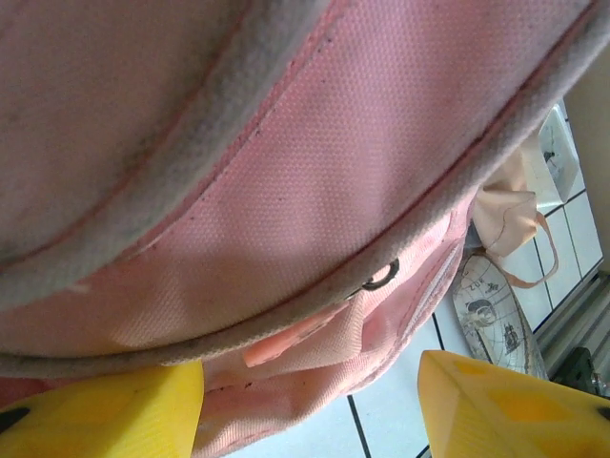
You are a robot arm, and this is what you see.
deeper object, the point at (596, 213) vs the point at (125, 397) ... The point at (596, 213).
camera depth of the point at (450, 328) ... 30.3 cm.
nearer to lens (the point at (387, 145) / the point at (489, 208)) ... The point at (387, 145).
the point at (59, 283) depth ... 6.3 cm.
point-to-point distance the point at (489, 208)–the point at (125, 397) ... 29.3 cm.
the point at (489, 405) depth (from camera) ... 6.5 cm.
